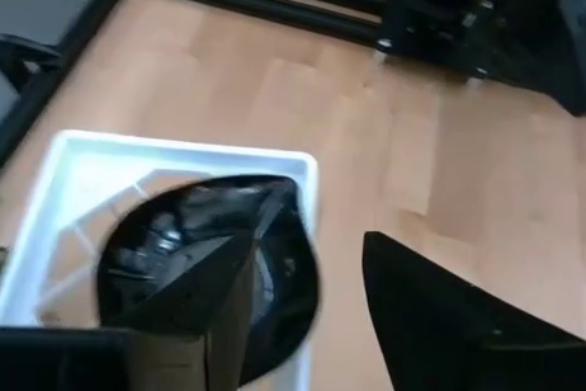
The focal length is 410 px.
**From the wrist cam's point of view, where is the round black plate seen at 286,296 relative to the gripper's aim, horizontally and vertically, in centimetres?**
The offset is 0.1cm to the left and 4.5cm down.

